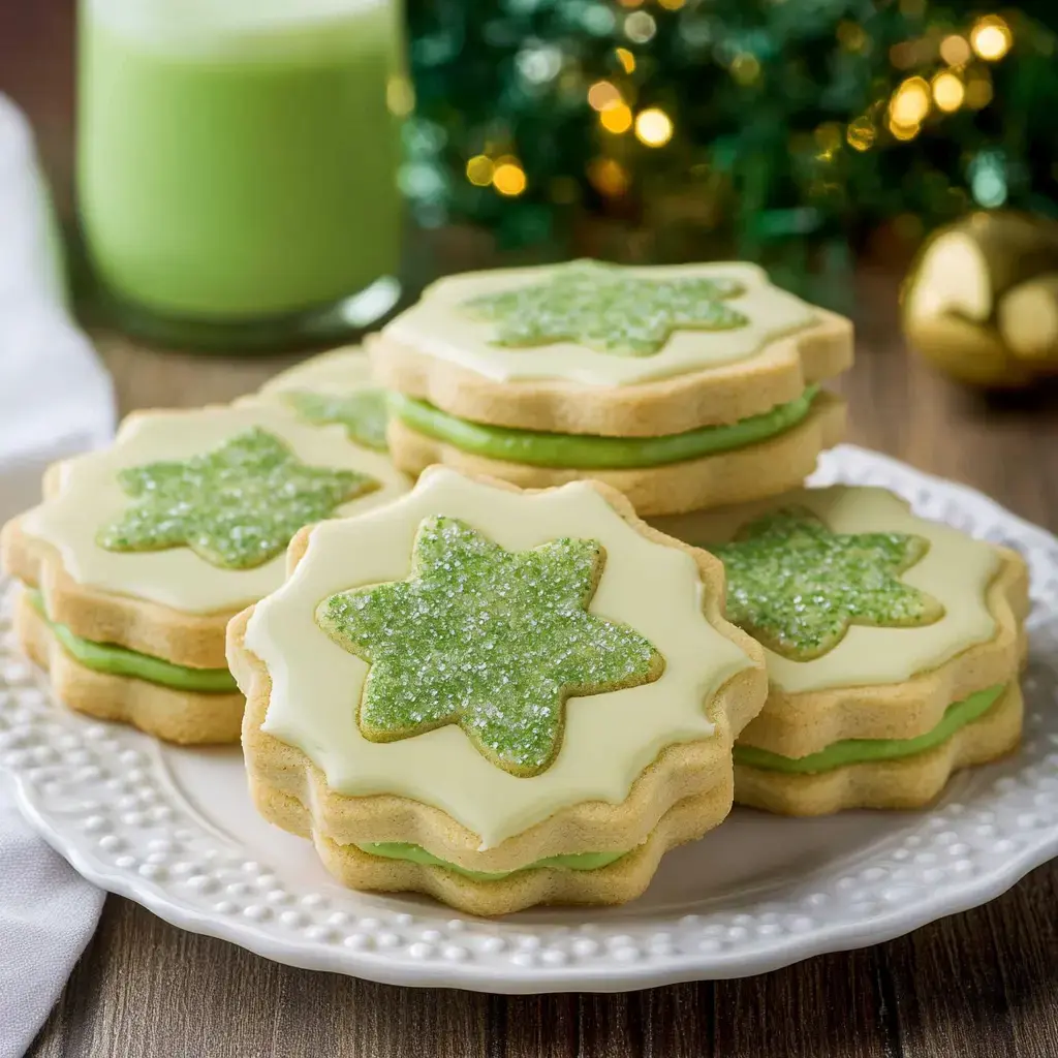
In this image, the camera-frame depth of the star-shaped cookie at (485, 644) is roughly 35.7 centimetres.
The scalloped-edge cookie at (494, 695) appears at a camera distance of 35.0 centimetres.
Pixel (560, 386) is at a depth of 39.7 centimetres.
